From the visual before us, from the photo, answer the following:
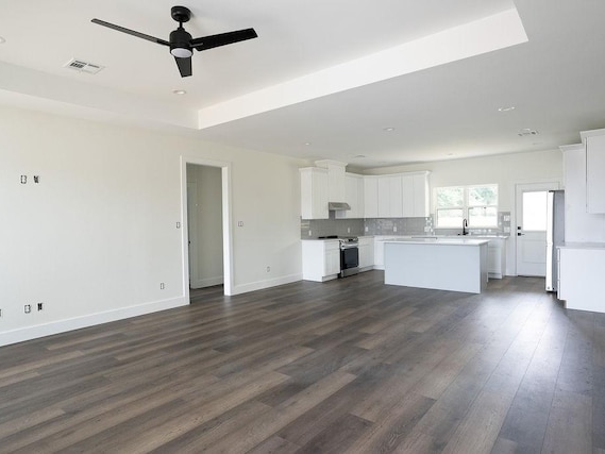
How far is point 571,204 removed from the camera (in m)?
5.76

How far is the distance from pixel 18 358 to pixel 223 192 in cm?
377

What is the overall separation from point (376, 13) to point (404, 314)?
3.70m

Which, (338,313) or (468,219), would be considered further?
(468,219)

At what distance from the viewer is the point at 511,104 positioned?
14.9 ft

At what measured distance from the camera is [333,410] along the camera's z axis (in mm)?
2605

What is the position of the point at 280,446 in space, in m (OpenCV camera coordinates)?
(-0.13, 1.30, 2.20)

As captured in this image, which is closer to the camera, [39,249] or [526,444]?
[526,444]

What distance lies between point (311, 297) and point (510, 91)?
408 cm

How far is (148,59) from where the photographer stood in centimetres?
364

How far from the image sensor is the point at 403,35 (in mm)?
3305

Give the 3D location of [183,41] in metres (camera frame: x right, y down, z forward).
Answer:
(-0.88, -1.37, 2.74)

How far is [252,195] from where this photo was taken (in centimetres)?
704

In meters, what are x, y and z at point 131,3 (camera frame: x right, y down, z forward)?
(-1.27, -1.65, 2.74)

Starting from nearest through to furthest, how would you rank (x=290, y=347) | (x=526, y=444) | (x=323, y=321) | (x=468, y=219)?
(x=526, y=444)
(x=290, y=347)
(x=323, y=321)
(x=468, y=219)

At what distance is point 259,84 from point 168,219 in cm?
255

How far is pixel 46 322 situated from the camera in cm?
444

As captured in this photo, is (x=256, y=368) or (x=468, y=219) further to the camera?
(x=468, y=219)

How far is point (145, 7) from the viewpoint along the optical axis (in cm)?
279

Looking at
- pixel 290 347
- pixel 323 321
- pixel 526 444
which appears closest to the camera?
pixel 526 444

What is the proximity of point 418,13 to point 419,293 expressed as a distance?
4598 mm

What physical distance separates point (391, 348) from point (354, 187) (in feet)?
19.7

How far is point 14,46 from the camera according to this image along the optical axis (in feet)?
11.0
